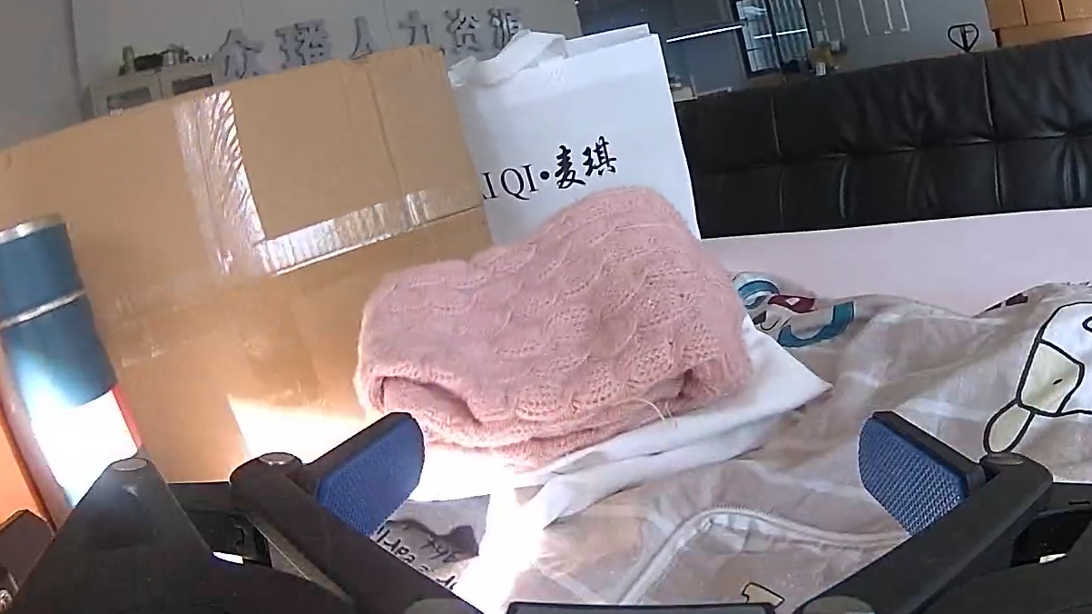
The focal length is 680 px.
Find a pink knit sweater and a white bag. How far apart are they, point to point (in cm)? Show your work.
Pink knit sweater: at (546, 346), depth ≈ 32.7 cm
White bag: at (561, 120), depth ≈ 62.7 cm
Difference in the image plane ≈ 17.4 cm
Depth difference = 62.7 − 32.7 = 30.0 cm
Total distance = √(difference in the image plane² + depth difference²) = √(17.4² + 30.0²) = 34.7 cm
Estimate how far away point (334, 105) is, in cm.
46.3
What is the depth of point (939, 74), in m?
1.412
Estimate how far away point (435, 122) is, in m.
0.519
